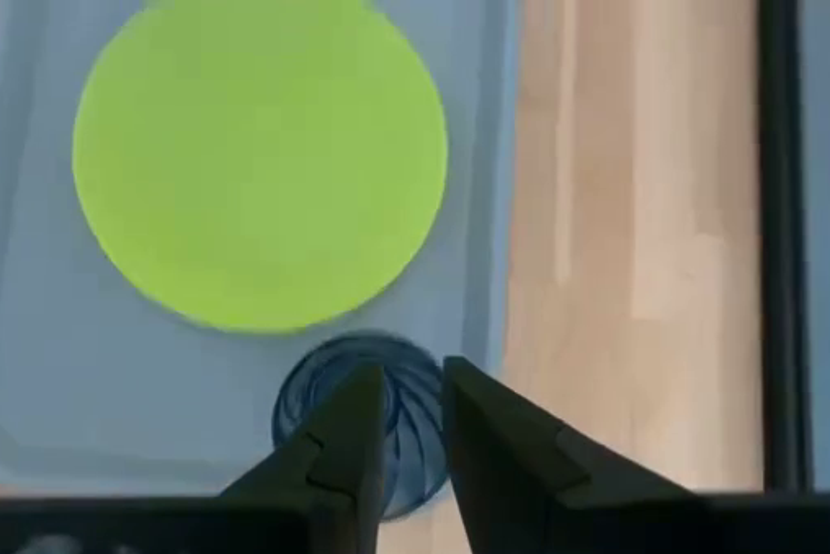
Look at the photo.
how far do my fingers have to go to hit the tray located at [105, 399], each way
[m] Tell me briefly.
Move the gripper 0.175 metres left, 0.129 metres down and 0.204 metres forward.
